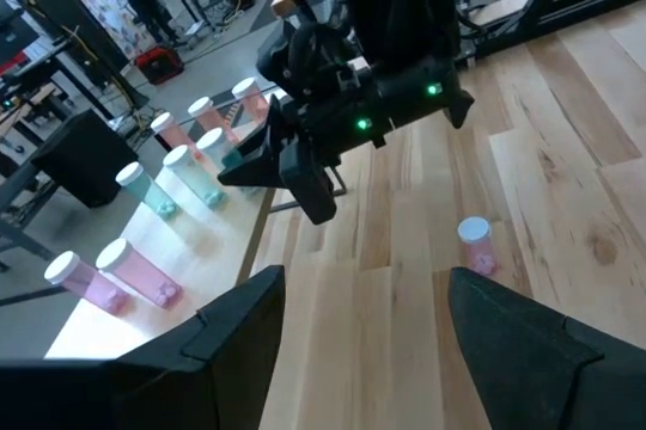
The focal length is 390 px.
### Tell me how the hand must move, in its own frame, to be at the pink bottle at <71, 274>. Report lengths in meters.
Move 0.221 m left, 0.089 m down and 0.171 m forward.

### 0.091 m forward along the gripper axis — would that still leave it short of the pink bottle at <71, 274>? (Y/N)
Y.

